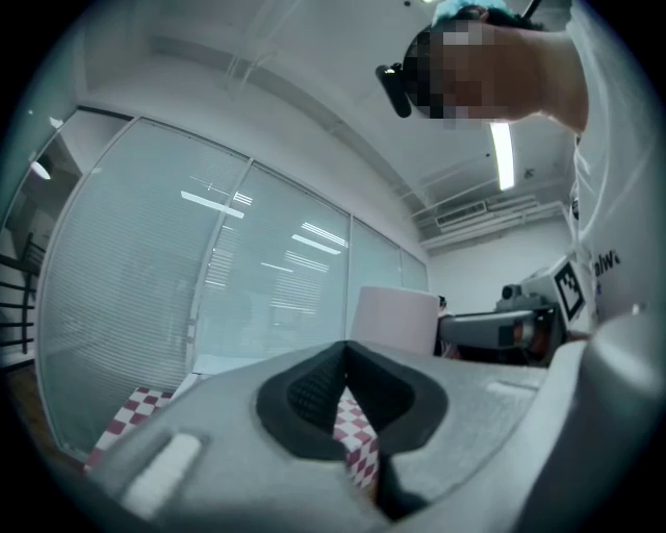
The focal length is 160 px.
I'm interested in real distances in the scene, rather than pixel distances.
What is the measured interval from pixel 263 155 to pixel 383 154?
1.75 metres

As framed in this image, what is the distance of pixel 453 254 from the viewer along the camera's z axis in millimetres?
3046

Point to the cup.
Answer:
[395,319]

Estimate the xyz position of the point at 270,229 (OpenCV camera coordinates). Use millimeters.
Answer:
(-520, -290, 1200)

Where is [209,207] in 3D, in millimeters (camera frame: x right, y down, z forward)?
(-880, -408, 902)

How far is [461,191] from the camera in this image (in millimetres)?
2453

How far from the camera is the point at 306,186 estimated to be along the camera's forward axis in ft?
4.86

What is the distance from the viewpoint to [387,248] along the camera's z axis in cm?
229.0

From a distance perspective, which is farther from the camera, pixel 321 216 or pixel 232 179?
pixel 321 216

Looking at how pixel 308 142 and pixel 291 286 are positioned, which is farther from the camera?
pixel 308 142

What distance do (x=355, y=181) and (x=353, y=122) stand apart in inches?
31.96

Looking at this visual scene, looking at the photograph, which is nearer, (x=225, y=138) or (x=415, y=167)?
(x=225, y=138)

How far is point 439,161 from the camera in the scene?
6.633ft

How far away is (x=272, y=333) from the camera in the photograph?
40.81 inches

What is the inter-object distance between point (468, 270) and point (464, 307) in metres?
0.79

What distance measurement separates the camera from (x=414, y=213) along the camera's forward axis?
118.57 inches

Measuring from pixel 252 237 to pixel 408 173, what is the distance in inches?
103.02

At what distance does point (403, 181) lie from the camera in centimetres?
271.4
